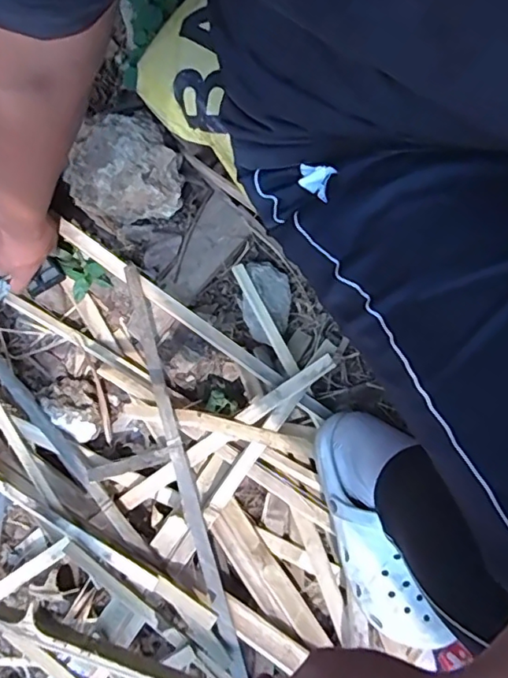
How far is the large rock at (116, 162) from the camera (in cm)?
72.9
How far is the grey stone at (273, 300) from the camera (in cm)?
76.0
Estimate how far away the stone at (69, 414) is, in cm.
73.7
